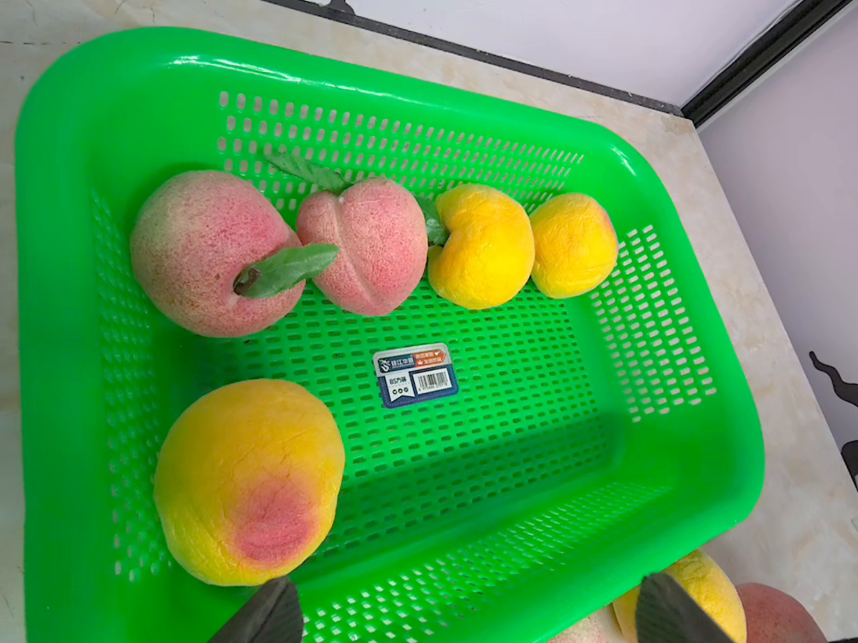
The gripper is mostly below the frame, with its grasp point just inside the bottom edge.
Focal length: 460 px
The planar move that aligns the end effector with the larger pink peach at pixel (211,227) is ten centimetres to the left and four centimetres up.
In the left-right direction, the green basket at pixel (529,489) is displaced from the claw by five centimetres to the right.
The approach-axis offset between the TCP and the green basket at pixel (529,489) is eighteen centimetres.
